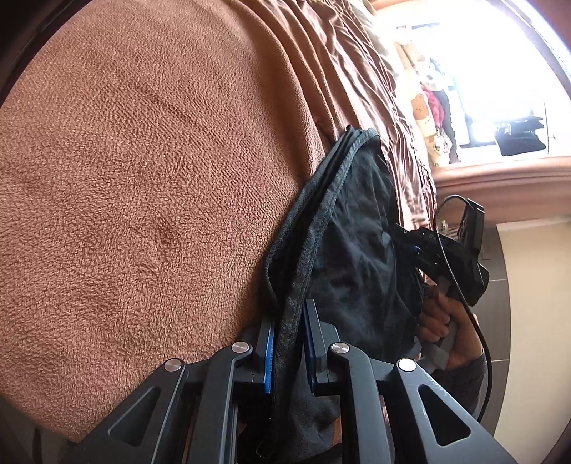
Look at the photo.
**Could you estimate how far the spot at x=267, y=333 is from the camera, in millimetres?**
About 92 mm.

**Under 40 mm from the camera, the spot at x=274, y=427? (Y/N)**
N

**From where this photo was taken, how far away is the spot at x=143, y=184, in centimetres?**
Close to 7.2 cm.

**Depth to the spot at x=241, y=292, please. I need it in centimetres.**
Roughly 10.6 cm from the viewpoint.

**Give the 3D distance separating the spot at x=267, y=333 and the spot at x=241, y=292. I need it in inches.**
Straight line: 1.0 in.

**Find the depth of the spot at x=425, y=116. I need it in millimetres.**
It's 1134 mm away.

